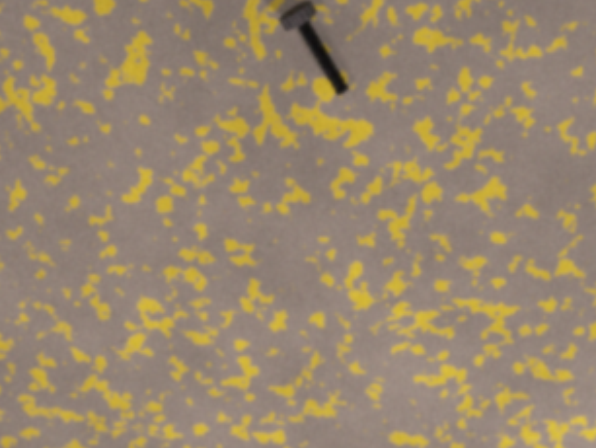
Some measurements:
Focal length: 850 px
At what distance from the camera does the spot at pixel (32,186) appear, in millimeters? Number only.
371
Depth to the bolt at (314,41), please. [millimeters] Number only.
331
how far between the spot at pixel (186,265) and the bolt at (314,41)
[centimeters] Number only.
12.1
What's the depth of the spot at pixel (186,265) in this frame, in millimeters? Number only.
388
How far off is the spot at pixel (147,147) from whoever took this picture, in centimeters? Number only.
36.2
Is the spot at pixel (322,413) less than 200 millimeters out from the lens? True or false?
false
